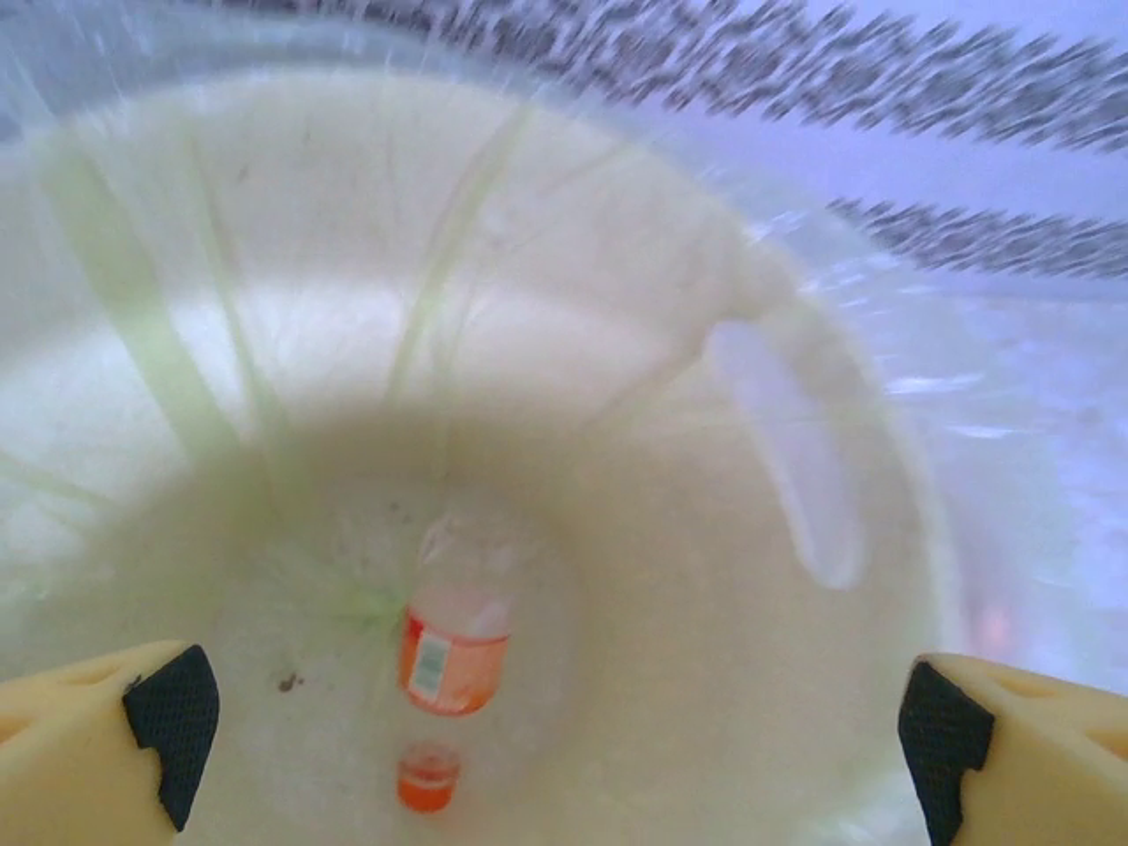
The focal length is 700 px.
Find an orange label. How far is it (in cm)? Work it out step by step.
Pixel: (453, 654)
Edge pixels: (400, 655), (498, 683)
Size in pixels = sqrt((498 - 400)^2 + (683 - 655)^2) = 102 px
Physical size: about 5.9 cm
Distance from the camera = focal length * physical size / size in pixels = 700 * 5.9 / 102 = 40.5 cm
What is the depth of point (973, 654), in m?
0.152
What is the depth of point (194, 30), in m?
0.176
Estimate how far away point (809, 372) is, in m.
0.190
